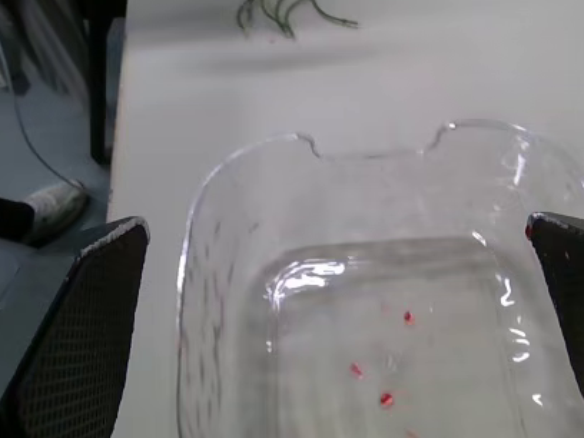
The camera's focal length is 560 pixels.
- If you measured from the camera, how much farther would the spot at (378,367) be than the spot at (115,358)? A rough figure will do.
- 17 cm
- If you measured from the camera, how much farther would the spot at (52,224) be than the spot at (498,106)? A rough figure will do.
- 78 cm
- If you measured from the camera, how much farther would the spot at (365,133) be than the spot at (467,305)? A rough figure will do.
- 6 cm
